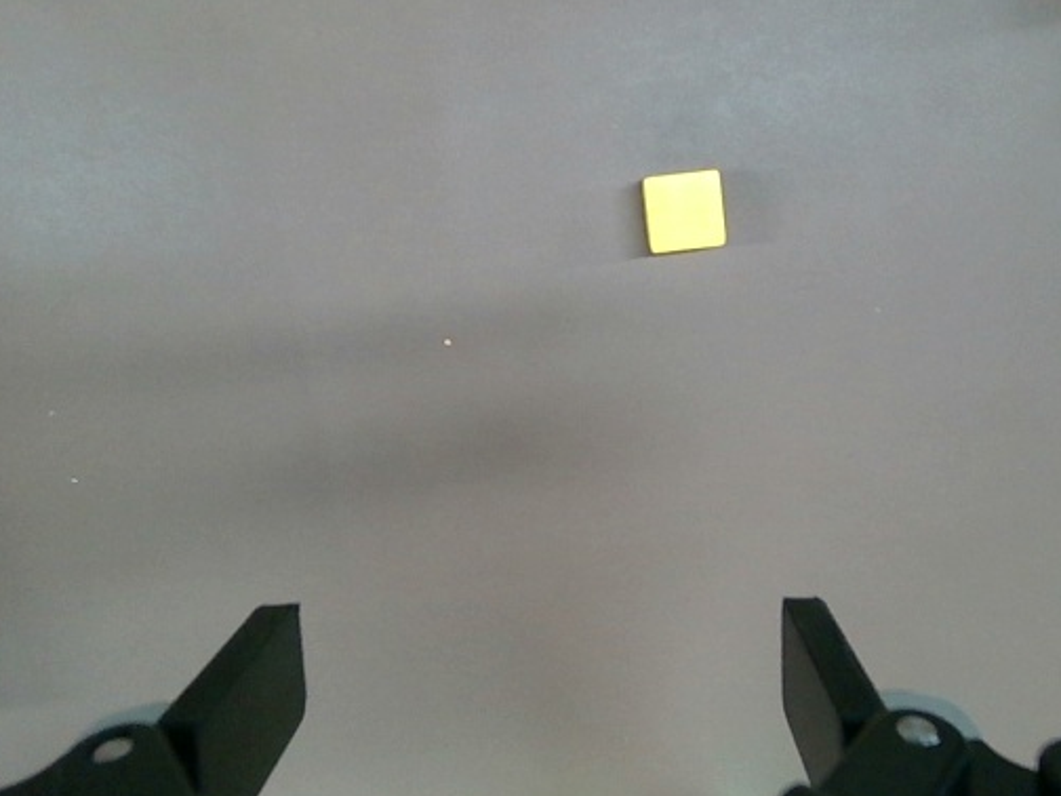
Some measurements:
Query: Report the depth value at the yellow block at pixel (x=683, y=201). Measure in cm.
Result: 52.7 centimeters
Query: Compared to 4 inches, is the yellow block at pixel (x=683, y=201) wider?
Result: no
